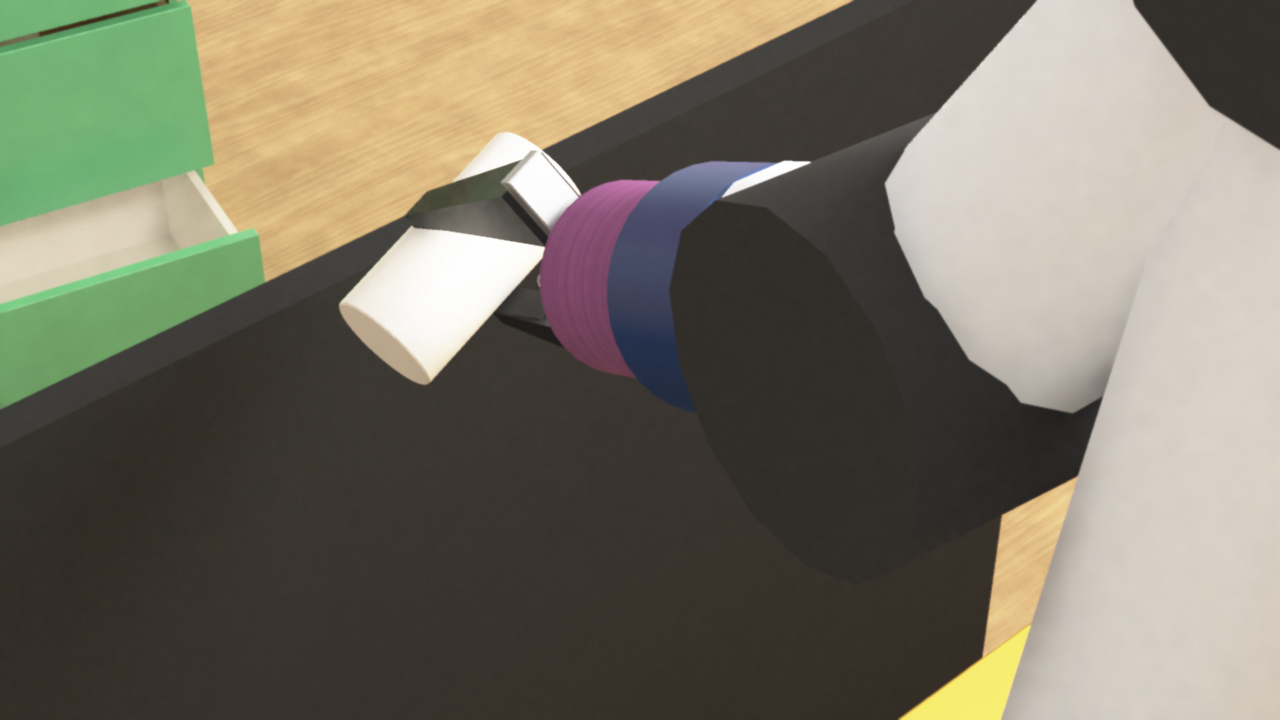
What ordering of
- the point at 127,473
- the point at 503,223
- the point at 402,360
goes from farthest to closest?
the point at 127,473
the point at 402,360
the point at 503,223

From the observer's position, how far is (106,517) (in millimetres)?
883

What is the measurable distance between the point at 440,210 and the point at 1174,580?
341 millimetres

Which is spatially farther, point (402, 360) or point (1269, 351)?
point (402, 360)

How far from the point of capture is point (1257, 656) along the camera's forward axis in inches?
17.22

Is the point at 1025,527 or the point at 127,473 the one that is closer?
the point at 127,473

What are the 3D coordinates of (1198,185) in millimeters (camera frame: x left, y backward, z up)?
(-99, -389, 31)

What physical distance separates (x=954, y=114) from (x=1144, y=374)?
7.1cm

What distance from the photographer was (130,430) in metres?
0.87

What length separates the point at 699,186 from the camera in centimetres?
58.4

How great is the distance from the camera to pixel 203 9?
2.77 metres

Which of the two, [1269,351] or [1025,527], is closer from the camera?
[1269,351]

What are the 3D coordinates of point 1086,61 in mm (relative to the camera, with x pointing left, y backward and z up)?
(-81, -398, 54)

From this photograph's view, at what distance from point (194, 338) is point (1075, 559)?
1.641 feet

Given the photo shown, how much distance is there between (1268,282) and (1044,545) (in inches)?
65.45

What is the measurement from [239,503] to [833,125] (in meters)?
0.36

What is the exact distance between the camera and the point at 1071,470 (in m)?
0.50

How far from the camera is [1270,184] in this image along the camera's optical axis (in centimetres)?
36.9

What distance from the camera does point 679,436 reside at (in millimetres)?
1131

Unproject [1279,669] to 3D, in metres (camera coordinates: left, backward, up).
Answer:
(-0.128, -0.439, -0.062)

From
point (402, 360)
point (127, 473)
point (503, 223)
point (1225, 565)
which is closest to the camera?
point (1225, 565)

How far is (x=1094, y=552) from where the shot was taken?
45.1cm

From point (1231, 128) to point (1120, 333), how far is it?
77 mm
